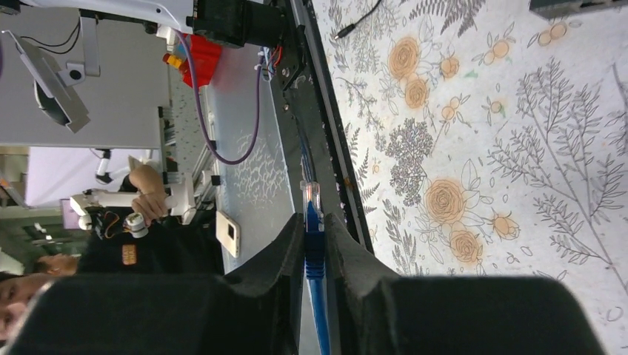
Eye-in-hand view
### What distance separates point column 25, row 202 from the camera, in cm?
~251.1 centimeters.

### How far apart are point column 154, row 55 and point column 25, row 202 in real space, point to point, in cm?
~159.2 centimeters.

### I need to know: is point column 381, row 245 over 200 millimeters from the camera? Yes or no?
Yes.

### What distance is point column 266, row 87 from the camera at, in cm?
~59.5 centimeters.

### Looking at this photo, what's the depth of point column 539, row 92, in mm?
~217 millimeters.

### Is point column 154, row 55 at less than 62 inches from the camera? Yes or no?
No.

